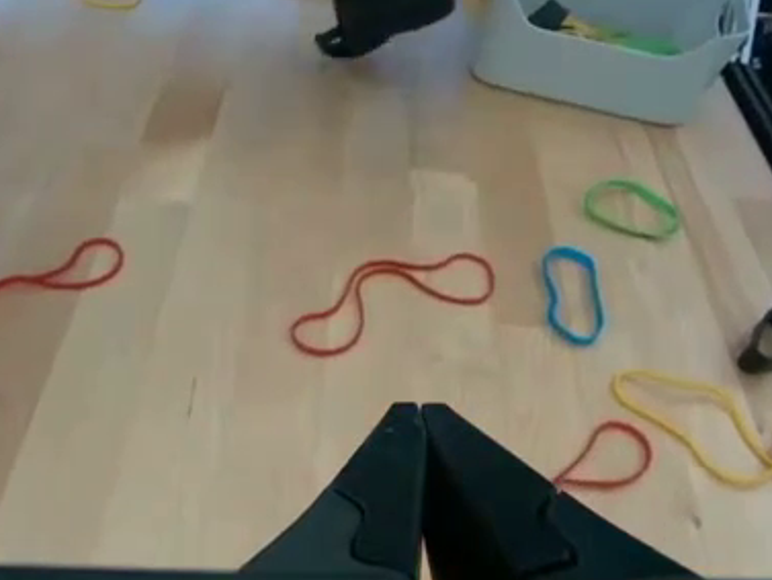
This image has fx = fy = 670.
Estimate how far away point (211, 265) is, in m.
0.394
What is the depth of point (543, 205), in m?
0.452
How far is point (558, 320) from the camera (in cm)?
39.0
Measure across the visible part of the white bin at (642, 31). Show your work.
Physical span ≈ 17.9 cm
Edge pixels: (488, 4), (739, 48)
Span in the image = √((739 - 488)² + (48 - 4)²) = 255 px
